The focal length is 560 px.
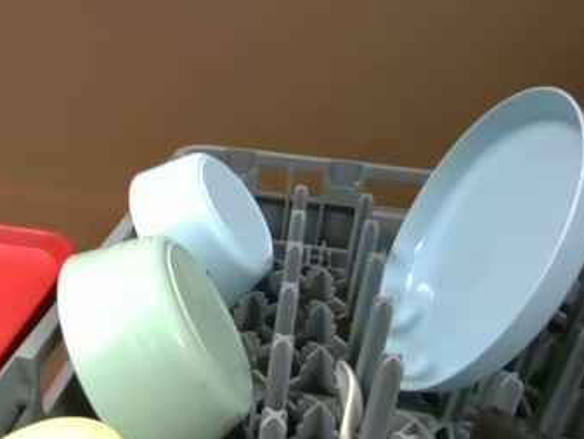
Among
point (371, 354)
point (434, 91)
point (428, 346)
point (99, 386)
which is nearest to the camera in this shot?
point (99, 386)

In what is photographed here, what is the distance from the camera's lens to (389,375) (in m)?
0.27

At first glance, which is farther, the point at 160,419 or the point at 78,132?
the point at 78,132

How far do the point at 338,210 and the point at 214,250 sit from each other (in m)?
0.20

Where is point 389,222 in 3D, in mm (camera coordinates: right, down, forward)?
(82, 3, 513)

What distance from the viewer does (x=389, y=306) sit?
0.32m

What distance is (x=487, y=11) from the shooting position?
0.56 meters

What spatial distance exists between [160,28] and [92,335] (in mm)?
427

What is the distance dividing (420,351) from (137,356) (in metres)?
0.20

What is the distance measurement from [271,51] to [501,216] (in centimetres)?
30.7

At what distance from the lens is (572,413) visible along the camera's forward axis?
1.177 feet

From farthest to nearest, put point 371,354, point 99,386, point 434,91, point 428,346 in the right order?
1. point 434,91
2. point 428,346
3. point 371,354
4. point 99,386

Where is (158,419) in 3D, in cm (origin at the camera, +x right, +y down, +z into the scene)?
(-5.4, 8.0, 22.0)

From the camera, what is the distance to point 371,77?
1.915ft

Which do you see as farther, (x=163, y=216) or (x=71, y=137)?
(x=71, y=137)

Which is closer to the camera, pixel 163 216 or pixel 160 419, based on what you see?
pixel 160 419

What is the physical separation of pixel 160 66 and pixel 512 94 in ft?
1.15

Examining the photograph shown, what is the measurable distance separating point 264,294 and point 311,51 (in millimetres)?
271

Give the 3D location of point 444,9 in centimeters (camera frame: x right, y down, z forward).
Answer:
(14.1, -19.8, 56.2)

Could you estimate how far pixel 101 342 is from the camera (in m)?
0.22

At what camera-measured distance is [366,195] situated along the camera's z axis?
49.6 cm

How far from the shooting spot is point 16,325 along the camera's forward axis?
38.8cm

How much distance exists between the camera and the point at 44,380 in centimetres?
25.2
